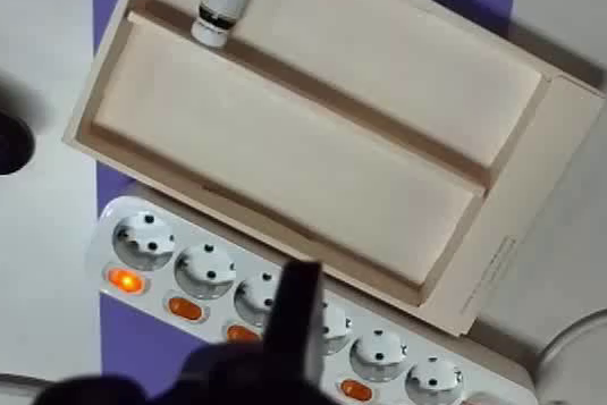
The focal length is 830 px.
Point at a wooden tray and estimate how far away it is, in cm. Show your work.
Pixel: (368, 134)
Edges: (118, 2), (531, 217)
Apparent span = sqrt((531 - 118)^2 + (217 - 2)^2) = 466 px
Physical span: about 28.4 cm
Distance from the camera = focal length * physical span / apparent span = 830 * 28.4 / 466 = 50.6 cm
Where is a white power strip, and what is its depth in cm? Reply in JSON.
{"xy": [176, 264], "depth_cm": 53.4}
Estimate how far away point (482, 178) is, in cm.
53.6
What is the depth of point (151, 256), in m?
0.538
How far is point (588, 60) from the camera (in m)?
0.521
